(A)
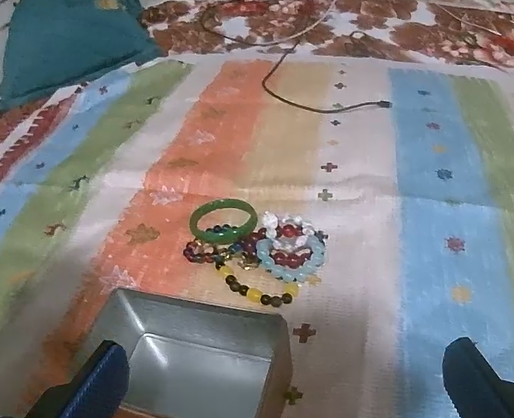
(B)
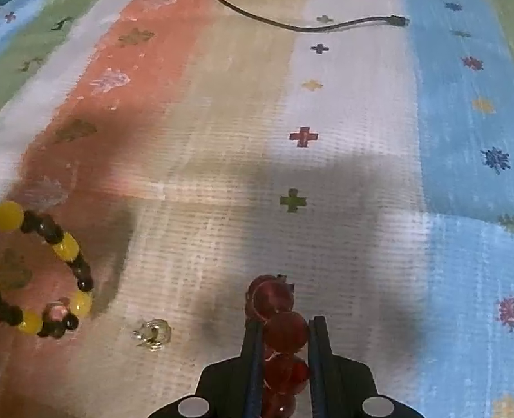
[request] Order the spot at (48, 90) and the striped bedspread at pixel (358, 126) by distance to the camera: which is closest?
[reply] The striped bedspread at pixel (358, 126).
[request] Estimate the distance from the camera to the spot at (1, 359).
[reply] 20.9 cm.
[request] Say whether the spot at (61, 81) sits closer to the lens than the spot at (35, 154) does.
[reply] No.
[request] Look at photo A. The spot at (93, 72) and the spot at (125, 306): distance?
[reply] 70.0 cm.
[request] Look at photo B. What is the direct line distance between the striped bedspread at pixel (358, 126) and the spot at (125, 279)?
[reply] 19.1 cm.
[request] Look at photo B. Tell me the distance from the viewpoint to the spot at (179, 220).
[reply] 25.4 cm.
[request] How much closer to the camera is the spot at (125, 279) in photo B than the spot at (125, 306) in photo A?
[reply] 6.5 cm.
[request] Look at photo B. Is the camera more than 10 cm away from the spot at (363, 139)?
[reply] Yes.
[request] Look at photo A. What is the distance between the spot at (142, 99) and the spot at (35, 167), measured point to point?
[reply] 23.2 cm.
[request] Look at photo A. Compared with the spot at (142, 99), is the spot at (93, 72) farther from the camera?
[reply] Yes.
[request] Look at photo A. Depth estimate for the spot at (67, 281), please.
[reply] 38.4 cm.
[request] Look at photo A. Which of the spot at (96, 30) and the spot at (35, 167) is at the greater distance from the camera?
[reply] The spot at (96, 30).
